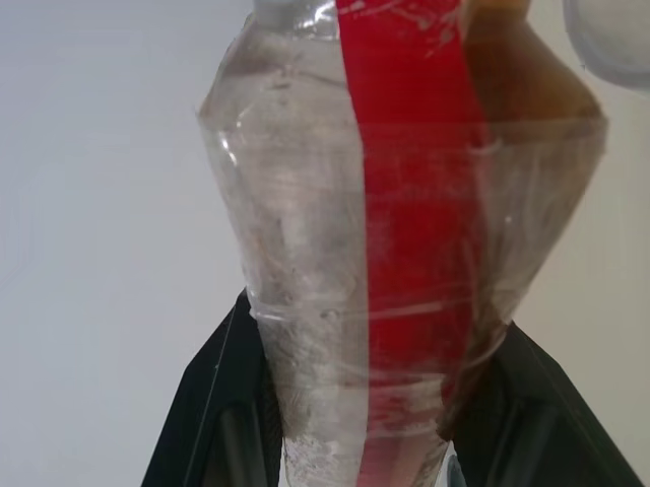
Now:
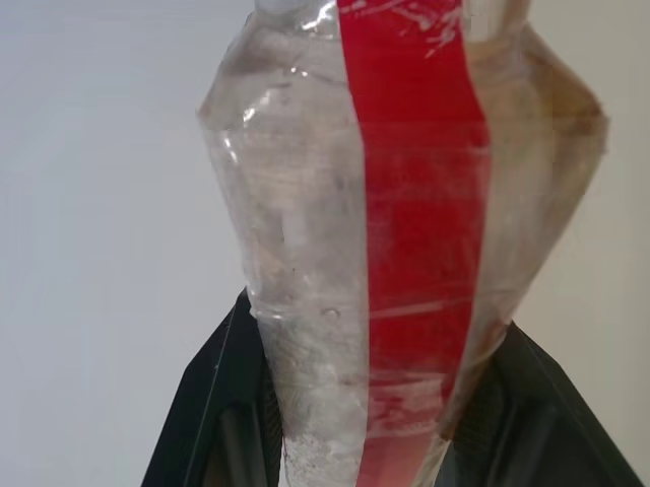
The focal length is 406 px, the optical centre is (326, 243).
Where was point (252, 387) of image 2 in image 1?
on the gripper
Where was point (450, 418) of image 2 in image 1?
on the gripper
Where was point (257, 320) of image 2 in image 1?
on the gripper
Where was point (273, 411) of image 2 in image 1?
on the gripper
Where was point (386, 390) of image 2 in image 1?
moved
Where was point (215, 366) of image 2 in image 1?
on the gripper
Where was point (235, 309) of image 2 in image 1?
on the gripper
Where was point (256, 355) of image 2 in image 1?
on the gripper
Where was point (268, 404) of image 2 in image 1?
on the gripper
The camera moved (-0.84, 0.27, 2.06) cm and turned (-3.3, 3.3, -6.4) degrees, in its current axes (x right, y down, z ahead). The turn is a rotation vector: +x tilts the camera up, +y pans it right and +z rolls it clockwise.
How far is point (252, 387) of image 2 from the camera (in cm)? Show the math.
In image 1: it moves with the camera, so can't triangulate
Depth ≈ 6.2 cm
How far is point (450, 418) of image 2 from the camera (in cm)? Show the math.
In image 1: it moves with the camera, so can't triangulate
Depth ≈ 6.9 cm
